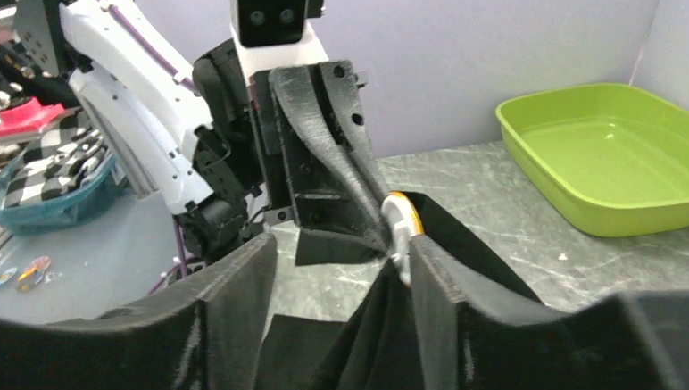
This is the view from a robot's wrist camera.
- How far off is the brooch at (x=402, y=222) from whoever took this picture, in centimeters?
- ~17.4 centimeters
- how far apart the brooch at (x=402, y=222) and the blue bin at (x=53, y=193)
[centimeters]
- ~80.9 centimeters
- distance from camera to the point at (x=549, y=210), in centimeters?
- ~59.6 centimeters
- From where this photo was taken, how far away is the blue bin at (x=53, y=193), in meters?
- ~0.742 meters
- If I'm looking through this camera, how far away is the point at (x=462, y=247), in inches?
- ~20.5 inches
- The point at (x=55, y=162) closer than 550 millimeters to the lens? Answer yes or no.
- No
